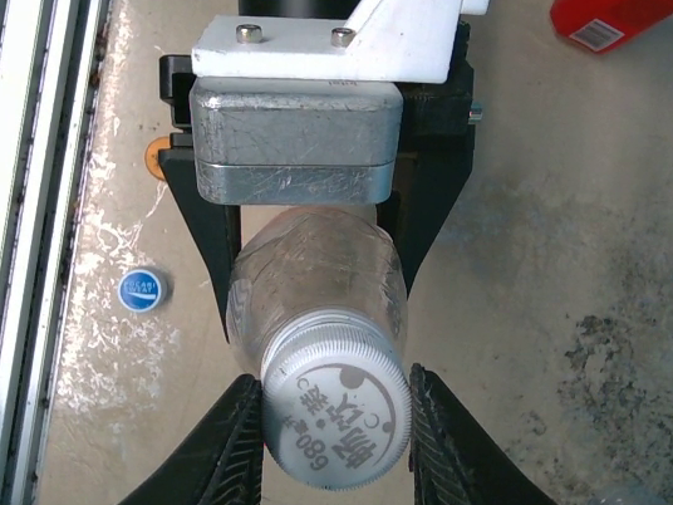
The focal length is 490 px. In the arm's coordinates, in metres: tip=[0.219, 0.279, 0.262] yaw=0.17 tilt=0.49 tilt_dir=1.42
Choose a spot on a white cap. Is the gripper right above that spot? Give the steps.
White cap: at (335, 413)
Going straight down, the gripper lands at: (336, 397)
Gap right in the picture ≈ -0.001 m
Gap up in the picture ≈ -0.004 m
Picture right, in the arm's axes = (cos(yaw), sin(yaw)) = (cos(0.17), sin(0.17)) = (0.986, 0.169)
Picture up, in the arm's axes = (-sin(yaw), cos(yaw)) = (-0.169, 0.986)
Move = gap right × picture right + gap up × picture up = -0.001 × (0.986, 0.169) + (-0.004) × (-0.169, 0.986) = (0.000, -0.004) m
Target = tip + move = (0.219, 0.279) + (0.000, -0.004) = (0.219, 0.275) m
Distance to move = √(0.000² + (-0.004)²) = 0.004 m
Lined up (within 0.02 m)? 0.004 < 0.02, so yes
